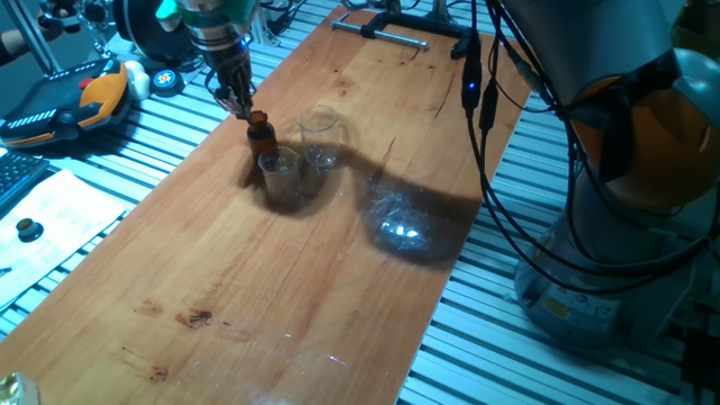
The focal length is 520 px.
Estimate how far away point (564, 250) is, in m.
0.68
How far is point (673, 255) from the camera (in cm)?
63.5
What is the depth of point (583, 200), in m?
0.67
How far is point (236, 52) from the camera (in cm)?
83.0
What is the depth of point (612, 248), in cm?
64.0
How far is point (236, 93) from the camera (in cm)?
90.2
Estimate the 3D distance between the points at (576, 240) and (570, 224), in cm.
2.3
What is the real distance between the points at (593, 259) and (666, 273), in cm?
8.8
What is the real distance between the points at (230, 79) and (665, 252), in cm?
68.8
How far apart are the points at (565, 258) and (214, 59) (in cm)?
60.7
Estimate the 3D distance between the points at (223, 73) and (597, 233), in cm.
61.5
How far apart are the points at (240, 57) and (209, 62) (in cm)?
4.9
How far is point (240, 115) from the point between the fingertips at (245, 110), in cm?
3.5
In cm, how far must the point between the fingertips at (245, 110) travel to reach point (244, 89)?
4.1
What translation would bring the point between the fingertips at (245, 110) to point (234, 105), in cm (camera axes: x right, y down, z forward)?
-0.1, 0.5, -8.3
